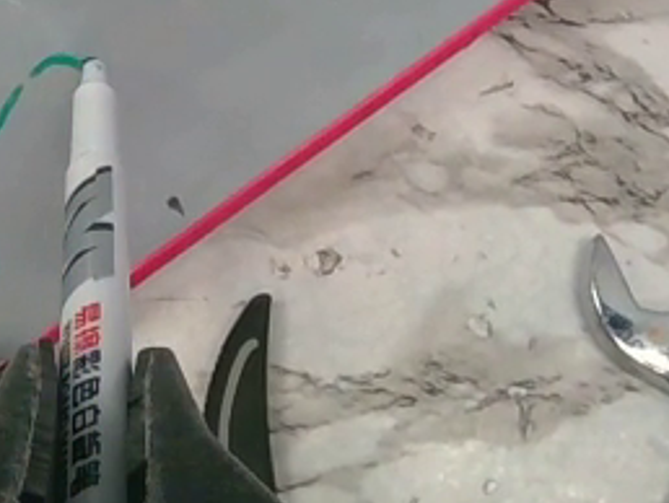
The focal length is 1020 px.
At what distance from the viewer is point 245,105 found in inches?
8.59

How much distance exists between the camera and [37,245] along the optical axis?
0.21m

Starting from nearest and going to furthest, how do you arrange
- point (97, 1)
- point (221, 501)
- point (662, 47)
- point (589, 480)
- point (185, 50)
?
1. point (221, 501)
2. point (97, 1)
3. point (185, 50)
4. point (589, 480)
5. point (662, 47)

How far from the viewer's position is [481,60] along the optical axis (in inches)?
11.14

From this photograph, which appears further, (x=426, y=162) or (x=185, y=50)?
(x=426, y=162)

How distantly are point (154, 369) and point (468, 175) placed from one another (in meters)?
0.16

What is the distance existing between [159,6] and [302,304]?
0.10 meters

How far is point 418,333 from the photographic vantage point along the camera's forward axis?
26.6 cm

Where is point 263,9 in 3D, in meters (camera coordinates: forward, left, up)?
(0.201, 0.014, 0.048)

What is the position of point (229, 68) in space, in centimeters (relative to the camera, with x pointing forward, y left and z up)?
(20.8, 2.2, 3.7)

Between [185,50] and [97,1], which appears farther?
[185,50]

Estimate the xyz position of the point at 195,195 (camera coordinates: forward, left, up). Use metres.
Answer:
(0.230, 0.032, 0.013)

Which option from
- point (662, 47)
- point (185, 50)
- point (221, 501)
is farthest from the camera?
point (662, 47)

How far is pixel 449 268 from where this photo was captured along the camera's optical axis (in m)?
0.27

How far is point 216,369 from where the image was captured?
25.4 centimetres

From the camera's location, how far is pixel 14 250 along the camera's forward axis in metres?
0.21

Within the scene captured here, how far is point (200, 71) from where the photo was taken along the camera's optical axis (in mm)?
204

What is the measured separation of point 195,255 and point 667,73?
132mm

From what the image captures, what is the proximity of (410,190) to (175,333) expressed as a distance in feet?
0.24

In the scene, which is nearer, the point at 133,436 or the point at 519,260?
the point at 133,436

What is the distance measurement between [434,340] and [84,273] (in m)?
0.14

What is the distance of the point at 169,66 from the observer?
7.79 inches

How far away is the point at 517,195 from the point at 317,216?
0.05 metres
